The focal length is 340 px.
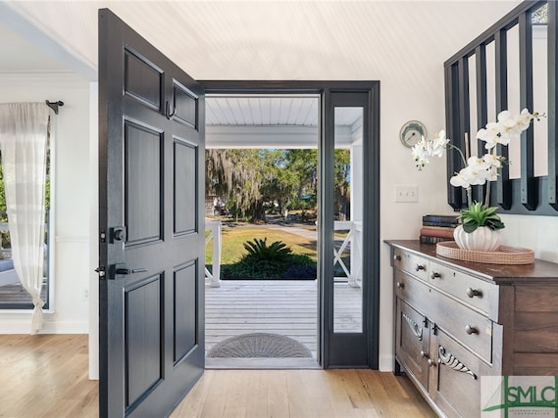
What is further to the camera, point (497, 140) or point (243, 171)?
point (243, 171)

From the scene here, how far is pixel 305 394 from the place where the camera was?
2228 mm

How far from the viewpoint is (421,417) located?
6.58ft

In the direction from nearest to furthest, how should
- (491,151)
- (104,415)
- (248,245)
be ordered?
(104,415), (491,151), (248,245)

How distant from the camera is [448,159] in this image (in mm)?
2447

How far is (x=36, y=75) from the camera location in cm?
323

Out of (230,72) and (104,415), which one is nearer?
(104,415)

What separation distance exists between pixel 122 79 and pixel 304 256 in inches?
234

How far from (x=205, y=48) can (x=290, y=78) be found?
2.16 ft

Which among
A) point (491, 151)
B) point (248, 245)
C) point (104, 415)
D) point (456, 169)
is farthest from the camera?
point (248, 245)

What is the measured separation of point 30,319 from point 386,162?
358cm

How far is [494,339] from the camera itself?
4.47ft

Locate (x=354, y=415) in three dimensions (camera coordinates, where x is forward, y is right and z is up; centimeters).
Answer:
(201, 43, -120)

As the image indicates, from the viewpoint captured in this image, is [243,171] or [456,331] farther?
[243,171]

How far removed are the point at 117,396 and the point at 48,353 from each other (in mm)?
1806

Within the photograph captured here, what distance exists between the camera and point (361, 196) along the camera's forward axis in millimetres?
2577

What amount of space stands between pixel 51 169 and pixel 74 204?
0.39 m

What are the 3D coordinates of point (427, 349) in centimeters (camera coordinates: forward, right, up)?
(195, 82, -79)

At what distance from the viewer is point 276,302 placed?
14.8 feet

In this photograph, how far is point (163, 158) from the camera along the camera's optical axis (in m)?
1.90

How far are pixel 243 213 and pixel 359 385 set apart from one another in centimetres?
533

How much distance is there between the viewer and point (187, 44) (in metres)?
2.48

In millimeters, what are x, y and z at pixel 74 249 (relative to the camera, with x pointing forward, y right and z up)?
(3285, -1995, -391)
